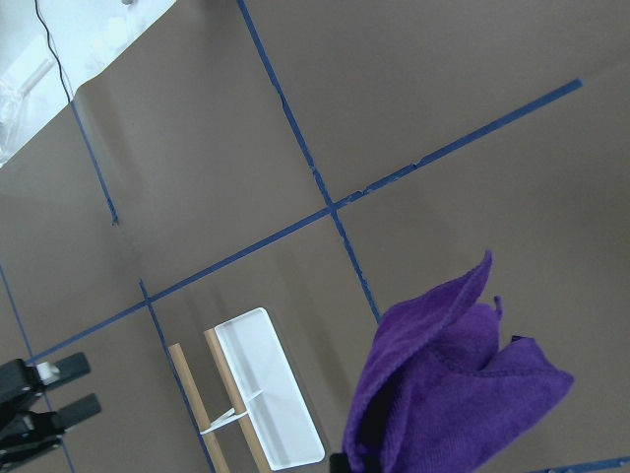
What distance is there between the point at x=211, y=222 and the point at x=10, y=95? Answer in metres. approx. 0.767 m
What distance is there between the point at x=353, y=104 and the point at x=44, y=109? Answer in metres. approx. 0.833 m
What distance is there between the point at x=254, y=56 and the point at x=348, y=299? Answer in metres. approx. 0.375 m
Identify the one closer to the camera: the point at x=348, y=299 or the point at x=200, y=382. the point at x=348, y=299
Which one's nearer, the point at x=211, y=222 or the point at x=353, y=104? the point at x=353, y=104
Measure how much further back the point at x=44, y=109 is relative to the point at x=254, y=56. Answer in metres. approx. 0.399 m
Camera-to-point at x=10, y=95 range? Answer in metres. approx. 1.112 m
